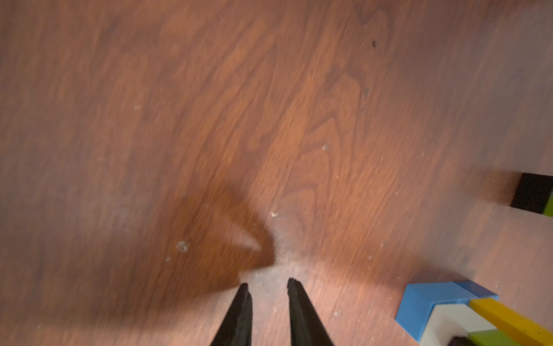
Can you estimate how far the spot at pixel 272,98 is from the spot at pixel 322,20? Answer in mm. Leave out the unit.
40
the spot at pixel 322,20 or the spot at pixel 100,67 nearer to camera
spot at pixel 100,67
Tell me the distance from the viewpoint to the spot at pixel 331,109. Answer in mm. Leave out the unit.
99
Can you tell how far the spot at pixel 272,98 is from the camera? Answer in mm. Leave out the unit.
88
What's the camera depth reading for the spot at pixel 329,12? Answer in mm. Leave out the unit.
89
Could you estimate how far the spot at pixel 498,334 is from the camera? Answer in mm. Leave out the unit.
117
Compute the depth of the spot at pixel 317,306 in camera coordinates. Answer in mm. Leave out the unit.
123
Tell me how far it is between the spot at pixel 329,12 and the spot at pixel 498,334. Answer in mm. Leave out the unit.
197
